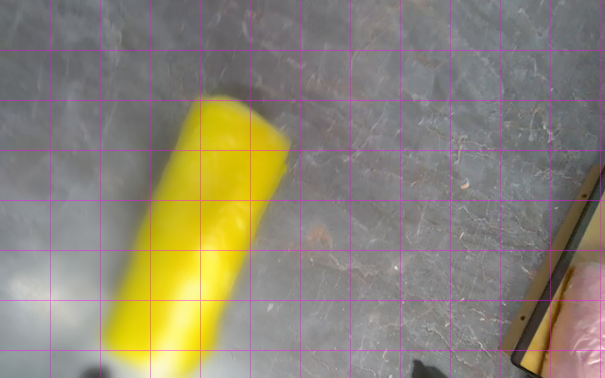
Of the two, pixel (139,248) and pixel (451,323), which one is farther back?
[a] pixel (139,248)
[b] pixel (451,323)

b

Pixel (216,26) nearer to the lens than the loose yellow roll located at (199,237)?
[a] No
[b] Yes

a

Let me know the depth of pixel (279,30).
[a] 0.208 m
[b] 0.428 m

a

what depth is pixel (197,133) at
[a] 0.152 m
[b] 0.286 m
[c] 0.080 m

a

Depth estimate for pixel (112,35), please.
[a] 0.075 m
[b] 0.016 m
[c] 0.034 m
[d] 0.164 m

d

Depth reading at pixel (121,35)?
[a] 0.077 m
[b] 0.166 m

b

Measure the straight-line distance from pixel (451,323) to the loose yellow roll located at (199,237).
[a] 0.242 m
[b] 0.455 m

a

